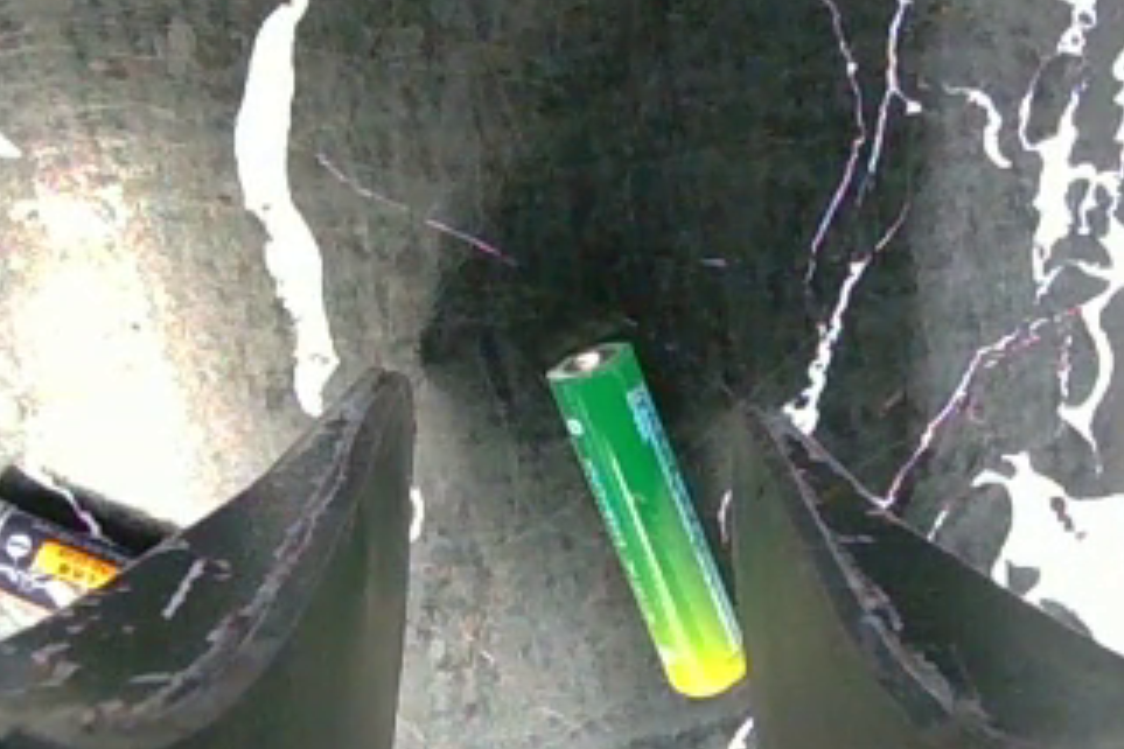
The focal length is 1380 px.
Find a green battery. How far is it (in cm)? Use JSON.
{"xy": [604, 393], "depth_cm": 15.4}
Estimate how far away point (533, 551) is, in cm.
16.8
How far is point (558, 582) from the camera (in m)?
0.169
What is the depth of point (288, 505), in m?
0.110
